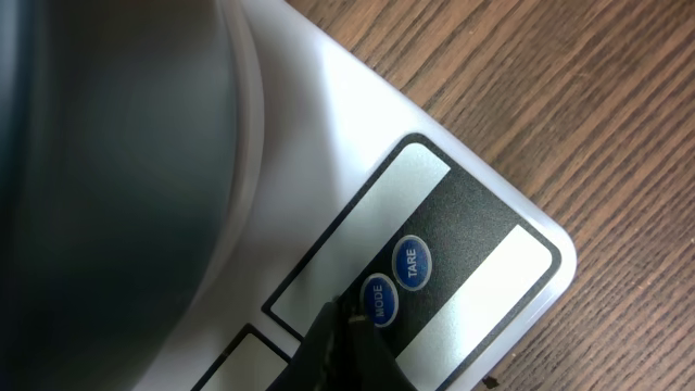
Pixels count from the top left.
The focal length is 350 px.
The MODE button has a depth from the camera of 10.1 centimetres.
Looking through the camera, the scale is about 10.1 centimetres away.
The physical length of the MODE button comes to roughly 1.6 centimetres.
